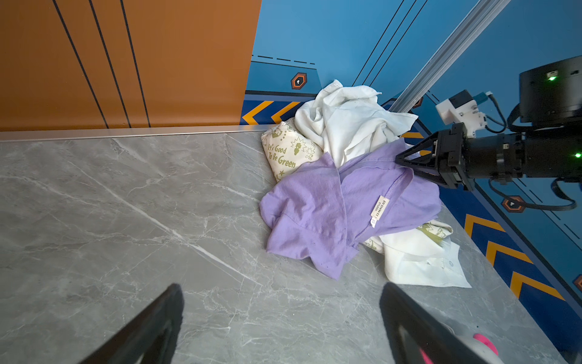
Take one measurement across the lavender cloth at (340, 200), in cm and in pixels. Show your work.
True size ≈ 16.8 cm
Edge pixels: (316, 161), (365, 239)
Apparent size = √((365 - 316)² + (239 - 161)²) = 92 px
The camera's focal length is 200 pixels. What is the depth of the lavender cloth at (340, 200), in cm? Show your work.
Distance = focal length · true size / apparent size = 200 · 16.8 / 92 = 36.5 cm
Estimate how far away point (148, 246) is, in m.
0.312
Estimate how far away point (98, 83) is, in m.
0.349
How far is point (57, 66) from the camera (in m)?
0.312
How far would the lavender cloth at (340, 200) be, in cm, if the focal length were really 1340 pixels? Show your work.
Distance = focal length · true size / apparent size = 1340 · 16.8 / 92 = 244.7 cm
